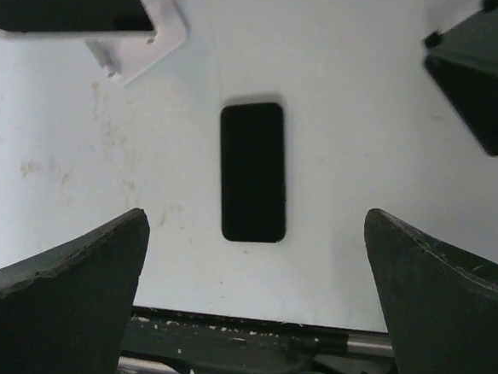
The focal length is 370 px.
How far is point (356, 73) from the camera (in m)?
0.372
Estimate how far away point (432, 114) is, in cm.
35.0
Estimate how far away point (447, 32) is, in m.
0.316
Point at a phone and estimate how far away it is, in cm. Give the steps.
Location: (251, 121)
Edges: (252, 104), (254, 242)
Span in the image = sqrt((254 - 252)^2 + (242 - 104)^2) = 138 px
Actual span: about 14.6 cm
Distance from the camera = focal length * actual span / span in the image = 370 * 14.6 / 138 = 39.1 cm
